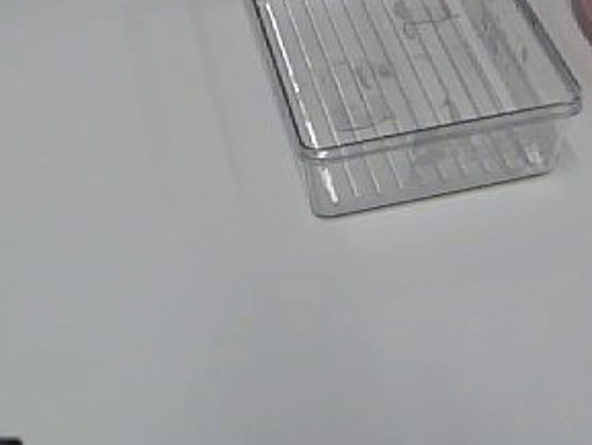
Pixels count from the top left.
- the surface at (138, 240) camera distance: 470 millimeters
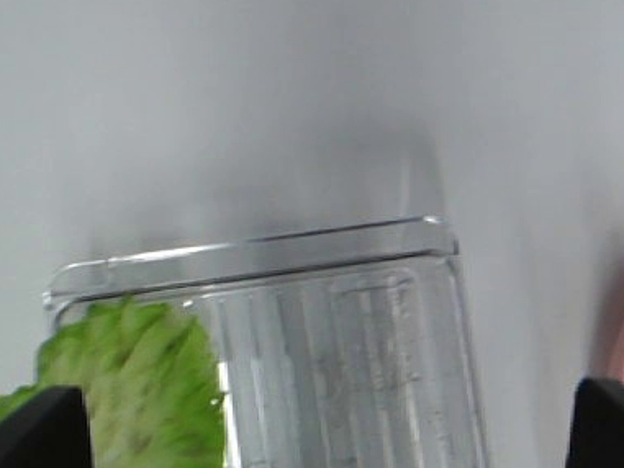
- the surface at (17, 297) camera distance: 302 millimeters
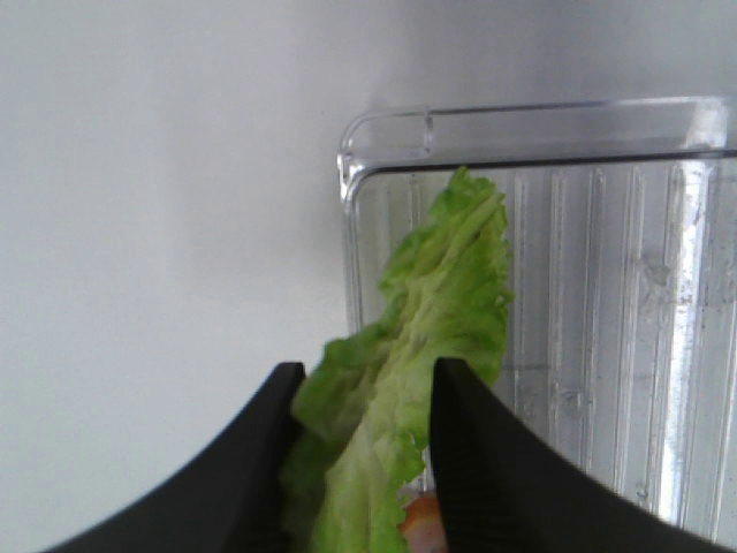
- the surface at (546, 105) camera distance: 168 millimeters
